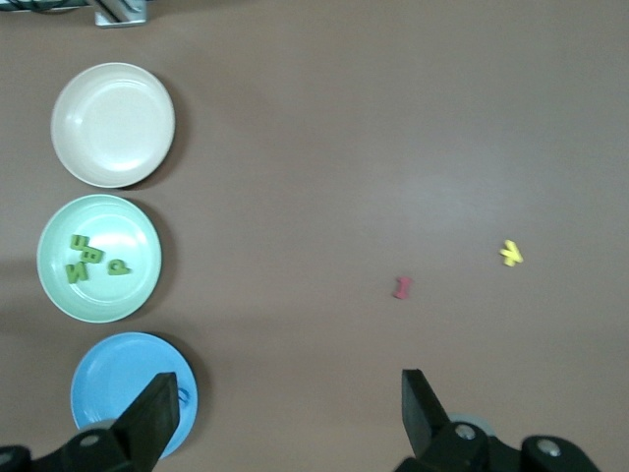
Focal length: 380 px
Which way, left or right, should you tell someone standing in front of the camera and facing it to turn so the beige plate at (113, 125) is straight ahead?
Right.
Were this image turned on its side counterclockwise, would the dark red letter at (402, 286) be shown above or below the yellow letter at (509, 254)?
Below.
